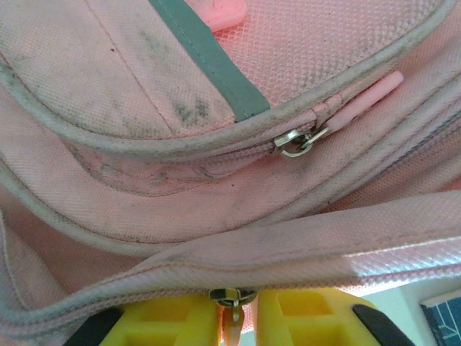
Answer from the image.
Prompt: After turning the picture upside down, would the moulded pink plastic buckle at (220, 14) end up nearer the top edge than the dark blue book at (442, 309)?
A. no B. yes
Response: A

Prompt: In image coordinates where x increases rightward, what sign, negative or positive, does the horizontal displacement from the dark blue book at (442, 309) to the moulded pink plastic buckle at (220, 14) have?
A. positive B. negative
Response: B

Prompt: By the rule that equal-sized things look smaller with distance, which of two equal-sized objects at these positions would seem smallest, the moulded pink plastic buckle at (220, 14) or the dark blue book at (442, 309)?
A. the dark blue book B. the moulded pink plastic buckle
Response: A

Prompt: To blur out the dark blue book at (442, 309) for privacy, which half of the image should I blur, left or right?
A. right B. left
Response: A

